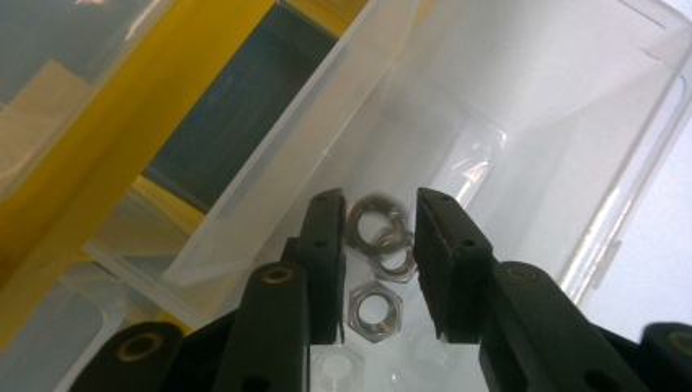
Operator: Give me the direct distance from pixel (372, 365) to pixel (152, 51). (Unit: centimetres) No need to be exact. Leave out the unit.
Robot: 16
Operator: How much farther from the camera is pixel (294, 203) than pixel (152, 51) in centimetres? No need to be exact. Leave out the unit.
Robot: 11
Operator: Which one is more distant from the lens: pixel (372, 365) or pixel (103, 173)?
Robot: pixel (372, 365)
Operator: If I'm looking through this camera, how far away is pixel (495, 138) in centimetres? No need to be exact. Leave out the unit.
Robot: 18
